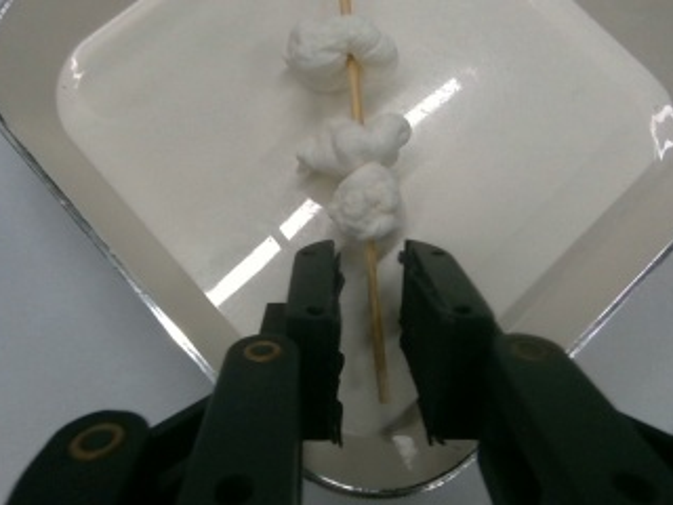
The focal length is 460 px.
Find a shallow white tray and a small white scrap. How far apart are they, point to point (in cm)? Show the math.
Shallow white tray: pixel (579, 104), depth ≈ 12.8 cm
Small white scrap: pixel (322, 41), depth ≈ 11.7 cm
Offset across the image ≈ 7.3 cm
Depth offset = 12.8 - 11.7 = 1.1 cm
Distance = √(offset across the image² + depth offset²) = √(7.3² + 1.1²) = 7.4 cm
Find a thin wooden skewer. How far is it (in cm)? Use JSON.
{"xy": [354, 70], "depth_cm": 12.3}
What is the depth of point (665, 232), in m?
0.109
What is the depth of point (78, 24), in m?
0.120
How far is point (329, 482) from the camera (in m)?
0.093
